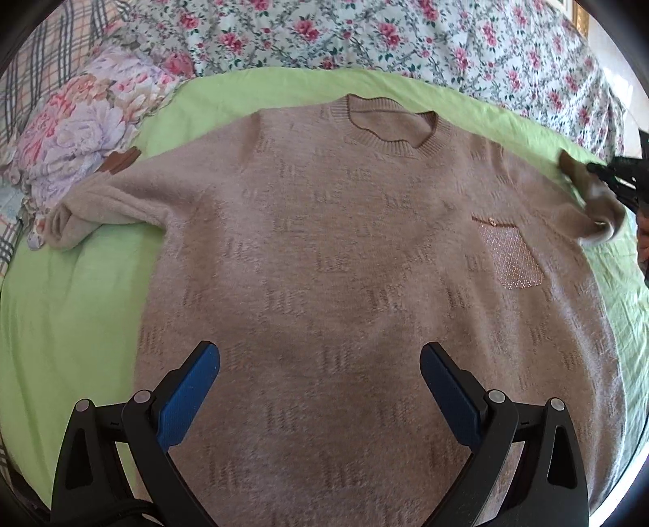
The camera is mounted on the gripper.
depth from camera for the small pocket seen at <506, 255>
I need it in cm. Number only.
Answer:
20.1
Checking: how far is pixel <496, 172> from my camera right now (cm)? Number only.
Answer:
26.8
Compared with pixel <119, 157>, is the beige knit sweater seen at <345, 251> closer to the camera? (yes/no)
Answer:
yes
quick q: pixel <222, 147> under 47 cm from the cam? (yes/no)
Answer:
yes
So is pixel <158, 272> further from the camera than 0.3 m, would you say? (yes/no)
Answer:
no
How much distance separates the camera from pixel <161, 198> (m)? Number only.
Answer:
0.194
